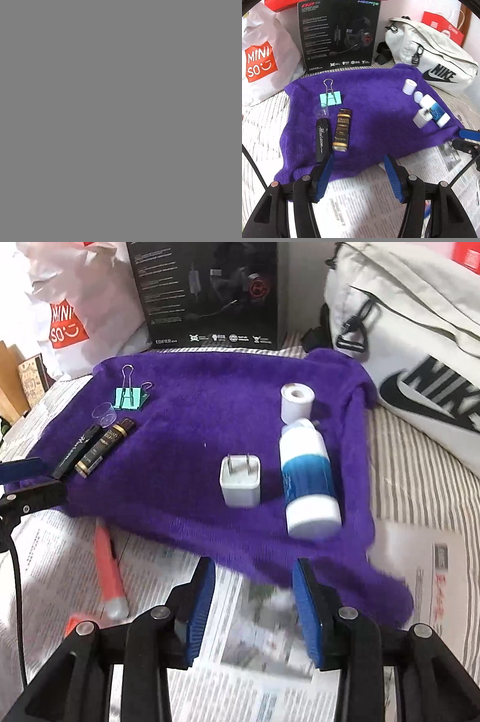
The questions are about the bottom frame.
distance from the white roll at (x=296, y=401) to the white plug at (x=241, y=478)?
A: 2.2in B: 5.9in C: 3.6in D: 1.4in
C
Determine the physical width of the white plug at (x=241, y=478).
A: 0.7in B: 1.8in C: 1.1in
C
